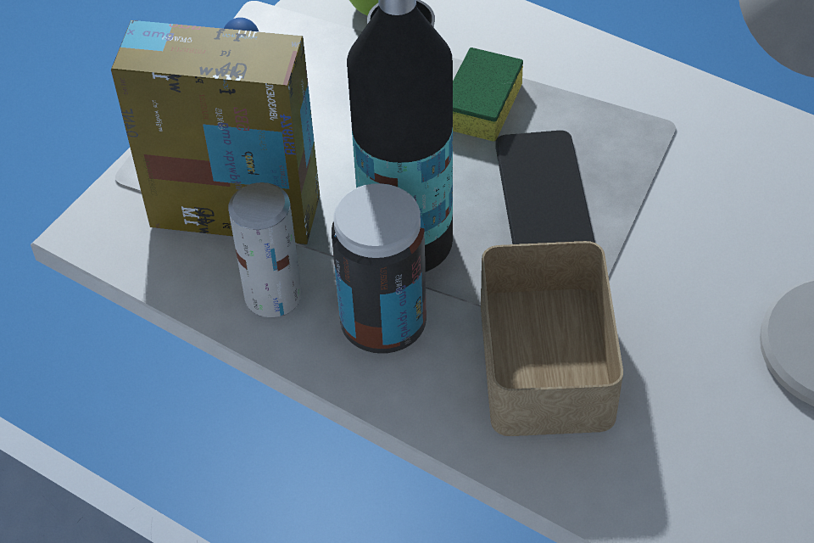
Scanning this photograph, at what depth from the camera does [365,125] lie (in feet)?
4.078

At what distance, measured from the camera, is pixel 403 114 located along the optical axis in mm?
1216

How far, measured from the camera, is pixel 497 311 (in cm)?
135.0

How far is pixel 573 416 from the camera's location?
1250 millimetres

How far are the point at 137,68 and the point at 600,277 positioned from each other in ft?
1.458

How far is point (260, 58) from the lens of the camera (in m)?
1.266

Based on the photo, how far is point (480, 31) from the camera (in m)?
1.592

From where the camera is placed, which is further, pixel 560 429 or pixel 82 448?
pixel 82 448

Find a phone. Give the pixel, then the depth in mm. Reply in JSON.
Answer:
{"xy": [543, 188], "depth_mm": 1435}

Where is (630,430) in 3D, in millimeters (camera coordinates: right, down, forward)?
(192, 137, 1274)

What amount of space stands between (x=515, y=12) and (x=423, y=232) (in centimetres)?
45.2

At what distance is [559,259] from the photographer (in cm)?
132.9

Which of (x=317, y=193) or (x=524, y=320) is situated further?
(x=317, y=193)

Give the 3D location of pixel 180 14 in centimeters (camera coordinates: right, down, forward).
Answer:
(-46.1, -52.1, 300.6)

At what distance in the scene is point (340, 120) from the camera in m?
1.511

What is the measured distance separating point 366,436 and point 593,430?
0.198m

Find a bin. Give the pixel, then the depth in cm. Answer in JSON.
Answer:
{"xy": [549, 338], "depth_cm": 133.0}

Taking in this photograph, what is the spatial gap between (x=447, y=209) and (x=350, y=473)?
3.472 ft
